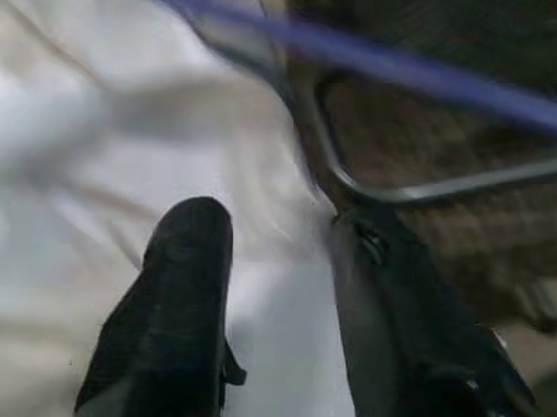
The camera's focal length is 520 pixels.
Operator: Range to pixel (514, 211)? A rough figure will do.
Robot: ~60 cm
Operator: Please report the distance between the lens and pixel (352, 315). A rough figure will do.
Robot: ~8 cm
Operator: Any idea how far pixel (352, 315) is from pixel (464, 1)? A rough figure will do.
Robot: ~44 cm
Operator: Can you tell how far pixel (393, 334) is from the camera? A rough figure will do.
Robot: ~7 cm
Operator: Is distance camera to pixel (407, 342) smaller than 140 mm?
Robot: Yes
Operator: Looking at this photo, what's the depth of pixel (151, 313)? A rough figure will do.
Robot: ~6 cm
